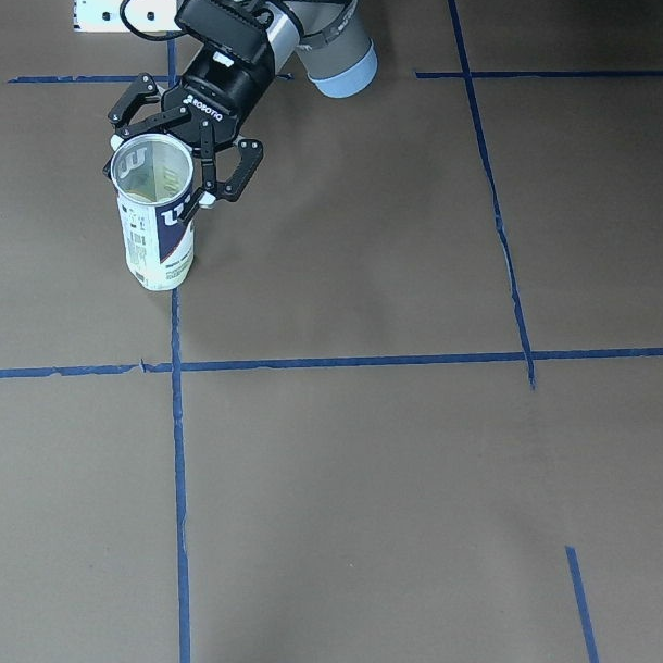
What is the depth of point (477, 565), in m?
0.76
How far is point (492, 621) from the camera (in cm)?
74.3
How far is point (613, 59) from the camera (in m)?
1.05
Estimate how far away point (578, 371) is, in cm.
85.1
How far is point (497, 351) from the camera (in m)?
0.86
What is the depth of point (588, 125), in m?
1.00
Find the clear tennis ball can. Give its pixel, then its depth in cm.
(152, 173), 76.4 cm
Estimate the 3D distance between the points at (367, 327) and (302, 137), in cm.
26.7
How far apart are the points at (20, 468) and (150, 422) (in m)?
0.14
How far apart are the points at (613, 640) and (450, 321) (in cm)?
35.7
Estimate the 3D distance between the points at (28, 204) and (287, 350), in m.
0.36
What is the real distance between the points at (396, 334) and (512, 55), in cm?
45.5
